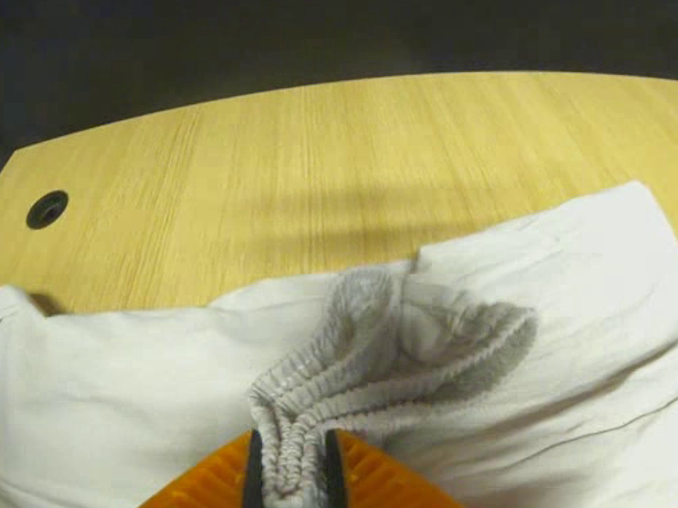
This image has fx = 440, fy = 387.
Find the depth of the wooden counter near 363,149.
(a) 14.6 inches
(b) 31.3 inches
a
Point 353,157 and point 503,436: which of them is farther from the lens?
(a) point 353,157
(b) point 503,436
a
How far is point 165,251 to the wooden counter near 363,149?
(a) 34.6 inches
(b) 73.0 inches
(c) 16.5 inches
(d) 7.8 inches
d
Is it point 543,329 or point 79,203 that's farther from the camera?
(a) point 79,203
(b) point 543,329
a
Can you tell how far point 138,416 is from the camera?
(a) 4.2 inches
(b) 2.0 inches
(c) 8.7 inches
c
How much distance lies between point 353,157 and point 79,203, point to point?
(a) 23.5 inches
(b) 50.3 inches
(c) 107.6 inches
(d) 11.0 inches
d
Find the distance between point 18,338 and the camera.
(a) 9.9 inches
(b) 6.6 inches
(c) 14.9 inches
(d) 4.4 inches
a
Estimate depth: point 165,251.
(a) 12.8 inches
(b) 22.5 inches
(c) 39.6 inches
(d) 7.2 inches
a
